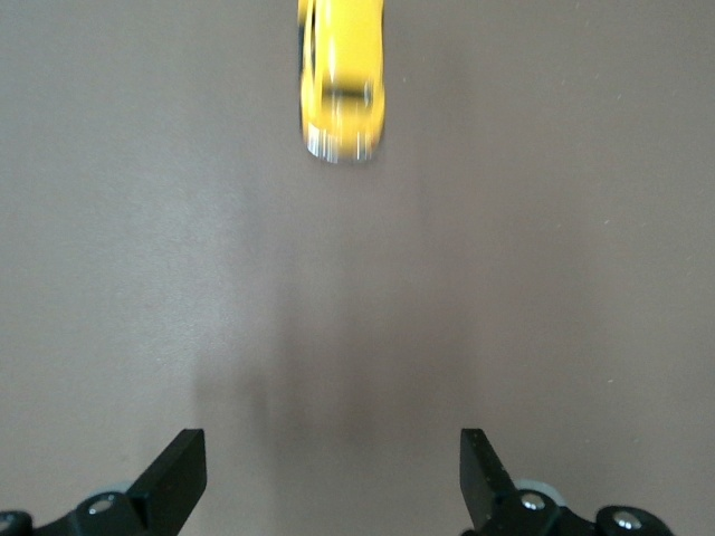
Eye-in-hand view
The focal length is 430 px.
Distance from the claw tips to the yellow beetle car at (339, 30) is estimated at 18.7 cm.
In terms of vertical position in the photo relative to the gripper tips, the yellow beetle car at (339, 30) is further up.
